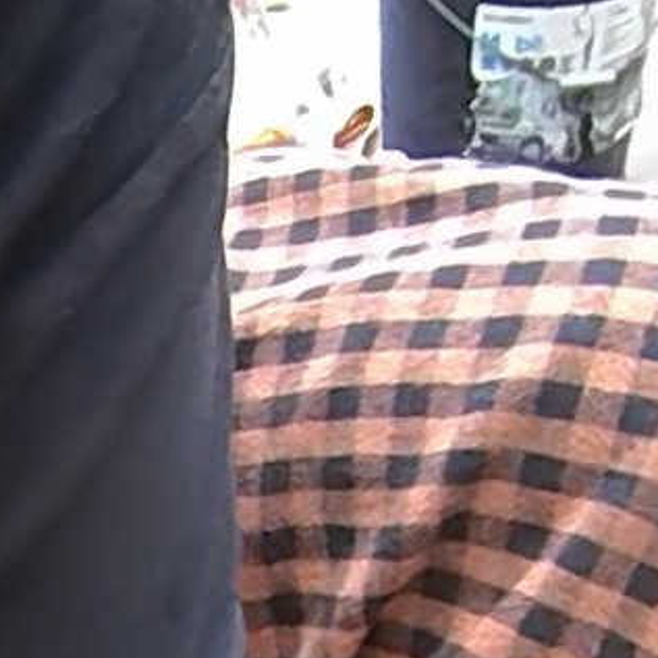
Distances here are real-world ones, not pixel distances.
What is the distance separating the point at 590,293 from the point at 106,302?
127mm

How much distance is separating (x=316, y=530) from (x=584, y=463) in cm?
6.6

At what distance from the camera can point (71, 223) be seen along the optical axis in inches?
7.35

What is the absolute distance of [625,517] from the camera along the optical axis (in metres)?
0.27

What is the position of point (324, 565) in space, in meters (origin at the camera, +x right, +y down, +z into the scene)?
(-0.001, 0.055, 0.299)

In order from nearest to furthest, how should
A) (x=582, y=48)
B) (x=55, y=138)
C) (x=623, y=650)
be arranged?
(x=55, y=138)
(x=623, y=650)
(x=582, y=48)

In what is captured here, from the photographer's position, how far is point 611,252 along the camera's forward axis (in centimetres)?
29.0

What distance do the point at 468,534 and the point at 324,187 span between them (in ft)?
0.36

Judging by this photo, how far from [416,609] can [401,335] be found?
63mm

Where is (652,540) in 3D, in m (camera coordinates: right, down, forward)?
(0.066, 0.043, 0.268)

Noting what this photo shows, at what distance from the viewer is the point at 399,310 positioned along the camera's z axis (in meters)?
0.30

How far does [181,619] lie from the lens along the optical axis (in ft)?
0.78

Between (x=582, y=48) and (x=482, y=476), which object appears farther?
(x=582, y=48)

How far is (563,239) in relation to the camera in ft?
0.97

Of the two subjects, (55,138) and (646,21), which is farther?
(646,21)

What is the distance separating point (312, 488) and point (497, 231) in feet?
0.25

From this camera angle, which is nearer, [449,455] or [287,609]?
[449,455]

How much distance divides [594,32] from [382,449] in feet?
3.49

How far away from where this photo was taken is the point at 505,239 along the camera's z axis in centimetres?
30.7

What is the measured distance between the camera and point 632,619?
273mm

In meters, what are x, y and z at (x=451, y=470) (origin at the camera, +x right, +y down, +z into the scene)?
(0.026, 0.030, 0.278)

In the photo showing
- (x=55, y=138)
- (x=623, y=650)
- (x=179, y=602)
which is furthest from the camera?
(x=623, y=650)

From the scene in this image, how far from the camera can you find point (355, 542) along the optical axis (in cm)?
29.2
